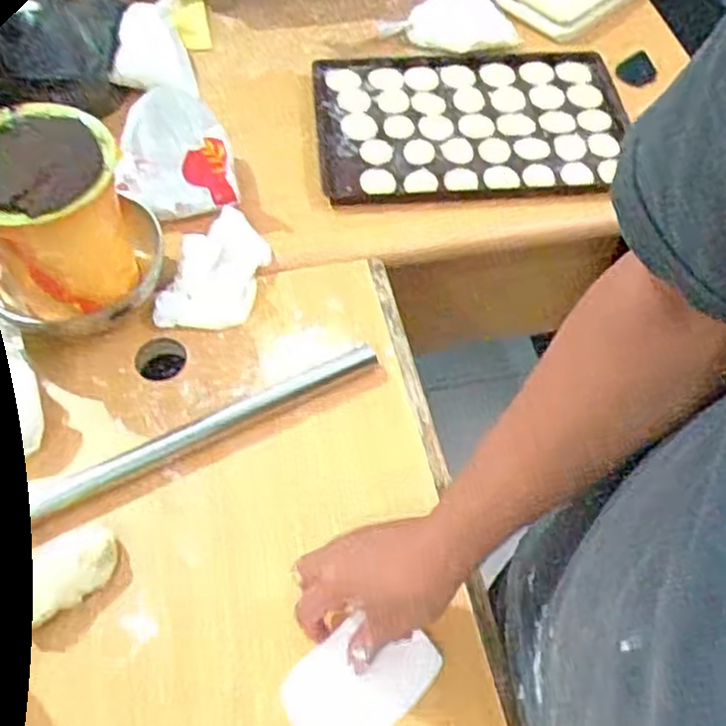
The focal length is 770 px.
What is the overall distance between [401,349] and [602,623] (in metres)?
0.458

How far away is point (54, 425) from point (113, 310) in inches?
4.74

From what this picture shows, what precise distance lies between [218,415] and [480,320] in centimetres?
35.6

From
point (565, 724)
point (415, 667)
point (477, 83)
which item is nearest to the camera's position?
point (565, 724)

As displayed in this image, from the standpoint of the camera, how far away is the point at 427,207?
86.2 cm

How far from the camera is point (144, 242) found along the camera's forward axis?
79.9 centimetres

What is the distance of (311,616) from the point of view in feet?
1.837

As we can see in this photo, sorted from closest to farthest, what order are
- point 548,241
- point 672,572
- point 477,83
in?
1. point 672,572
2. point 548,241
3. point 477,83

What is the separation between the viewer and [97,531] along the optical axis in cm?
64.3

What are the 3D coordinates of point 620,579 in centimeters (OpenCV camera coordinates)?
(11.2, 9.5, 33.6)

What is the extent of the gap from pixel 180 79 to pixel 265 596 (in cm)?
68.6

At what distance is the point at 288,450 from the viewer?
2.320 ft

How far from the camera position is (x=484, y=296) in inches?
35.36

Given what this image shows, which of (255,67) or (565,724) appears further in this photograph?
(255,67)

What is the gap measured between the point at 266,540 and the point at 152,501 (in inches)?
4.11

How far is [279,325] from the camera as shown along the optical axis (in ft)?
2.493

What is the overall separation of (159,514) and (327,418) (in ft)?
0.569

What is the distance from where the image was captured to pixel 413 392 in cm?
74.4

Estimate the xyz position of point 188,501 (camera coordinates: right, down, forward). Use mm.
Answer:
(-151, 120, 670)

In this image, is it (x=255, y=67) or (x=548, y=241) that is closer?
(x=548, y=241)

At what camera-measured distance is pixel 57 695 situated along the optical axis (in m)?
0.585

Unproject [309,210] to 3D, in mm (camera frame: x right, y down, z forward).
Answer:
(-57, -165, 835)

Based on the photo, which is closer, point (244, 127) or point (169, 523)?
point (169, 523)
